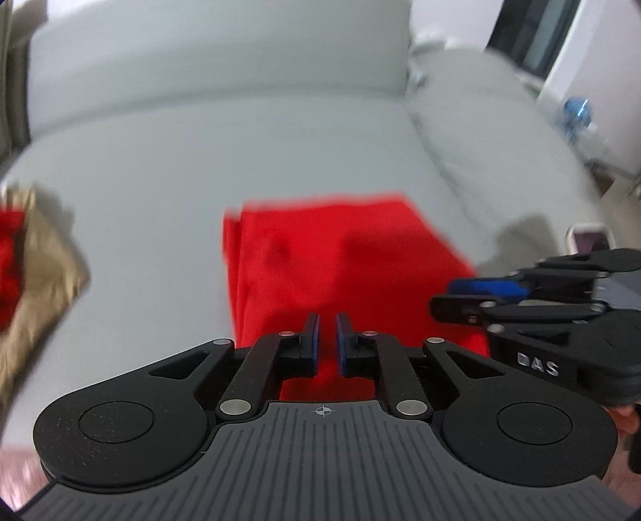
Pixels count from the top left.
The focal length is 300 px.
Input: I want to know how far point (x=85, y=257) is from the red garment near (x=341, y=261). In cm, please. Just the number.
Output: 26.5
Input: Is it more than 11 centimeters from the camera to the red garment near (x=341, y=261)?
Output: yep
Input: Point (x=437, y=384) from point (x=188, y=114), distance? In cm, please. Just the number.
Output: 52.9
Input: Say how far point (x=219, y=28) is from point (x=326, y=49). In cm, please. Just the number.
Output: 21.8
